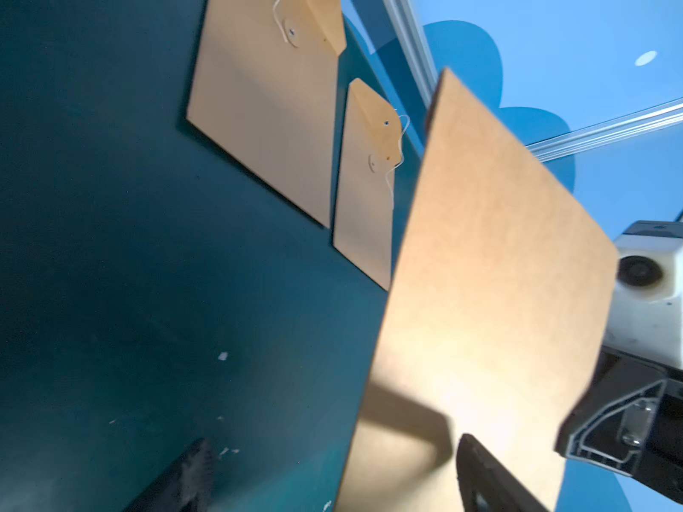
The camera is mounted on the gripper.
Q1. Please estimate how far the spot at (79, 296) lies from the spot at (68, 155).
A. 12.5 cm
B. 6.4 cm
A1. B

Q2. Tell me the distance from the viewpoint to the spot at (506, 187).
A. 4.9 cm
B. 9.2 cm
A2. B

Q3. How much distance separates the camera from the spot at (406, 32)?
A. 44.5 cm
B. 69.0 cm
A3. A

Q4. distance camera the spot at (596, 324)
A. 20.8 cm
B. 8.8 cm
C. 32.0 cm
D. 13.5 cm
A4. D

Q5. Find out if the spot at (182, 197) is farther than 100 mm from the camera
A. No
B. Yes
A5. B

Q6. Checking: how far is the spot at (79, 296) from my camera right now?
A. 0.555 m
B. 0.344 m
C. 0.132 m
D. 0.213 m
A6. C

